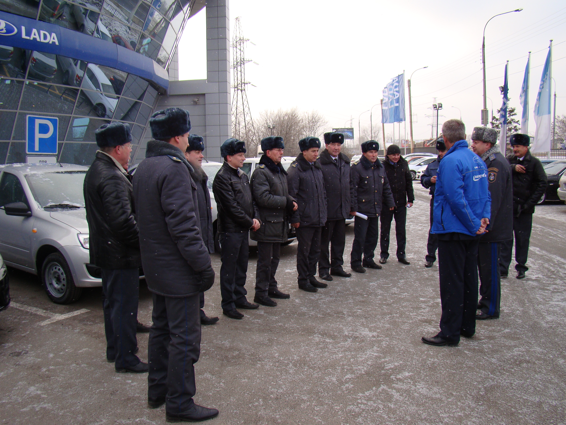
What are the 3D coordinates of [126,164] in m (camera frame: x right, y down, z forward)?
(-1.47, -0.45, 3.75)

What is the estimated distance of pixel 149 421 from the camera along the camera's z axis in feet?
8.77

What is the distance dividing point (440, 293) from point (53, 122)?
30.4ft

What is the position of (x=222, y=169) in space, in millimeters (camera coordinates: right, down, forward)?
(-696, -502, 4629)

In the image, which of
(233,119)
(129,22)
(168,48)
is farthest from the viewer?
(233,119)

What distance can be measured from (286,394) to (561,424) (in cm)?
182

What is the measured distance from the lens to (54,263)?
492cm

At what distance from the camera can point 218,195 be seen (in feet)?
15.1

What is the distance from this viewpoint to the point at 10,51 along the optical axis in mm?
13914

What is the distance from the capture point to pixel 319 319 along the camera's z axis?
4508 mm

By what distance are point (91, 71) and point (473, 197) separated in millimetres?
16713

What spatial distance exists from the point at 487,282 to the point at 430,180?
2.54 metres

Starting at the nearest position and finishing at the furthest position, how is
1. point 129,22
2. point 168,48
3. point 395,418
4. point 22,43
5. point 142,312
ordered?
point 395,418, point 142,312, point 22,43, point 129,22, point 168,48

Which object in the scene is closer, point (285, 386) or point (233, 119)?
point (285, 386)

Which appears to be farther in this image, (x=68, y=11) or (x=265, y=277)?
(x=68, y=11)

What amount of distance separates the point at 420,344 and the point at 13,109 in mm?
16640

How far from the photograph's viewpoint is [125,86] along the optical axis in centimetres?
1817

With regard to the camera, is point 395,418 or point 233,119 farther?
point 233,119

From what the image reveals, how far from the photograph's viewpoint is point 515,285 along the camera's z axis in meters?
5.61

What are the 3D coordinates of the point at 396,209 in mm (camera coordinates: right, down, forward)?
(2001, -59, 7035)

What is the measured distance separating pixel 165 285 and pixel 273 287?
2805 millimetres

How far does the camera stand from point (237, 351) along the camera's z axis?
3691 millimetres

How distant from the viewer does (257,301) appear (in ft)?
16.6
